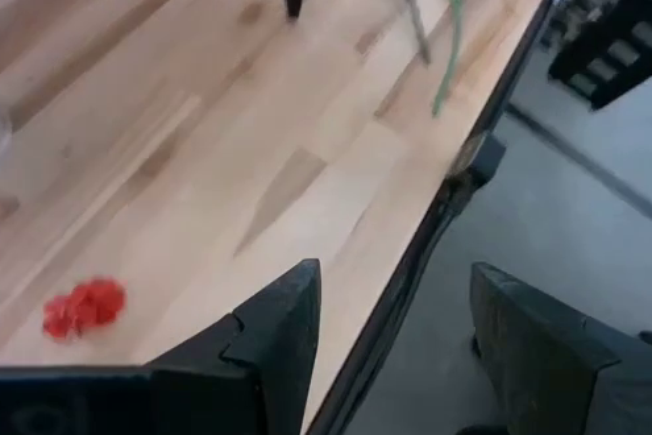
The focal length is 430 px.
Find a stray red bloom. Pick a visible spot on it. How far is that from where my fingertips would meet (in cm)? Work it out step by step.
Where the fingertips would meet: at (401, 283), depth ≈ 11.0 cm
Stray red bloom: at (83, 310), depth ≈ 29.7 cm
Ahead = object depth − fingertip depth = 29.7 − 11.0 = 18.7 cm
Right of the fingertips ≈ -20.6 cm
Down from the fingertips ≈ 5.2 cm
Distance = √(ahead² + right² + down²) = √(18.7² + (-20.6)² + 5.2²) = 28.3 cm
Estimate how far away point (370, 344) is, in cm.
35.9
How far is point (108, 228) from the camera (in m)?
0.328
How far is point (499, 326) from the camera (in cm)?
8.7
